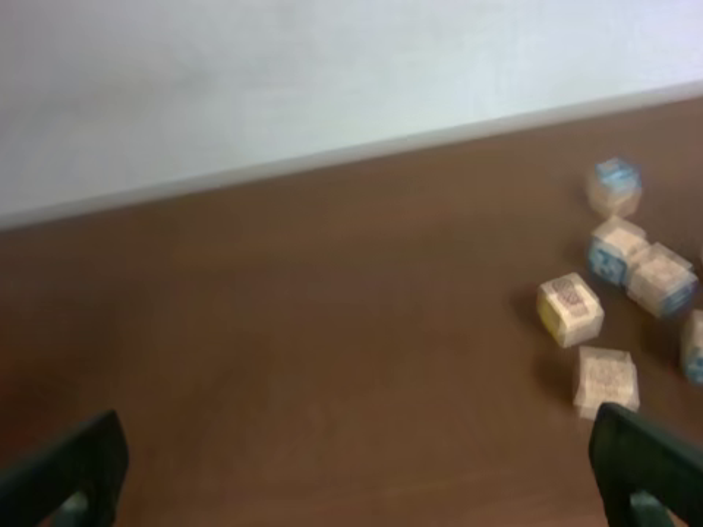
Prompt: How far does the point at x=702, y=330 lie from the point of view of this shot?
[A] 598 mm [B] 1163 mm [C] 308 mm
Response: C

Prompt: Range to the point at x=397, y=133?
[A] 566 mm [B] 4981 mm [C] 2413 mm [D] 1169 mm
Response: A

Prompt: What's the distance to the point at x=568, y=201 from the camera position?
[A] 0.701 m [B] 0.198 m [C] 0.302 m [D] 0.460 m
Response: D

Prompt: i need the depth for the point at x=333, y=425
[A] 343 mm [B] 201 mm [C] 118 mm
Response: A

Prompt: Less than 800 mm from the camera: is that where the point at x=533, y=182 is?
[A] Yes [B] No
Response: A

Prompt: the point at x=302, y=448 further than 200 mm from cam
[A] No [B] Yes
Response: B

